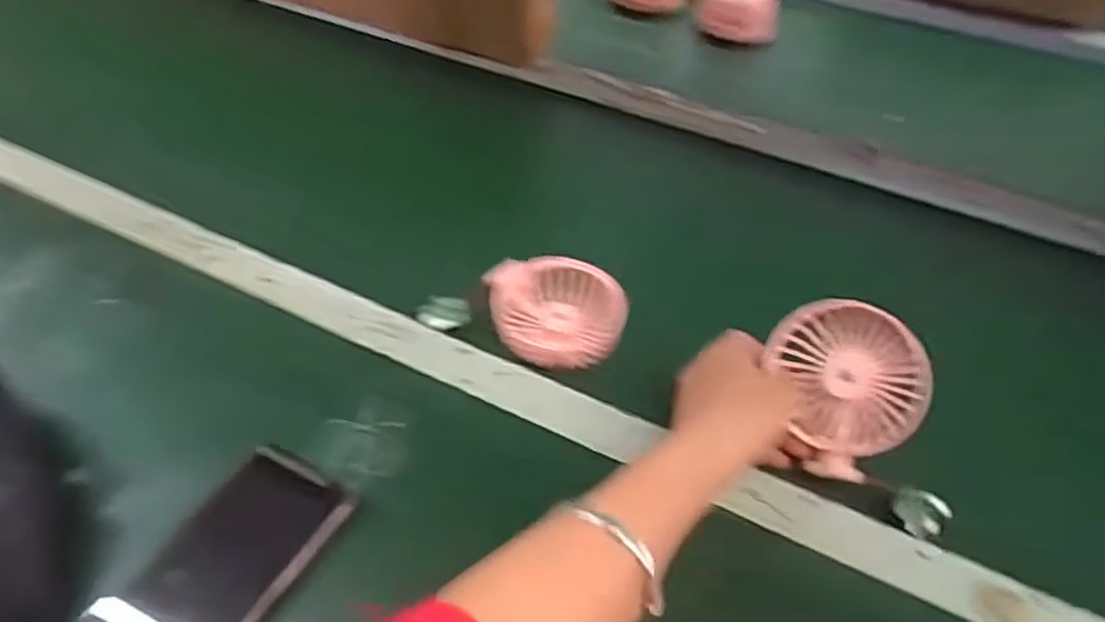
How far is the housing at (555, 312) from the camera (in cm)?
55.2
